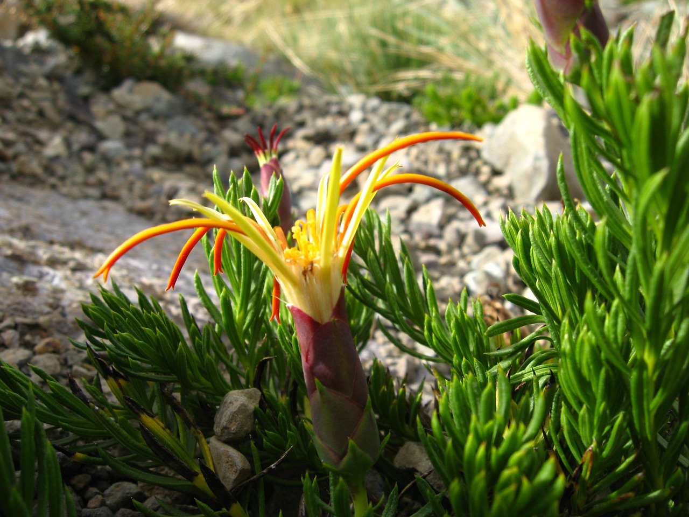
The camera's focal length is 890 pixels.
**Guess the length of the flower head @ (310, 233). [inches]**
Maybe 2.6 inches.

**Could you estimate how far the flower head @ (310, 233) is from the camera in inches?**
I'd estimate 6.1 inches.

**Distance of the slender orange filament @ (161, 231) from the lens in inches?**
It's roughly 5.3 inches from the lens.

**Nearer to camera: the gray rock @ (531, 153), or the yellow stamen cluster @ (304, 243)?**
The yellow stamen cluster is closer to the camera.

**Quick one: is the gray rock @ (531, 153) under 0.93 inches wide?**
No.

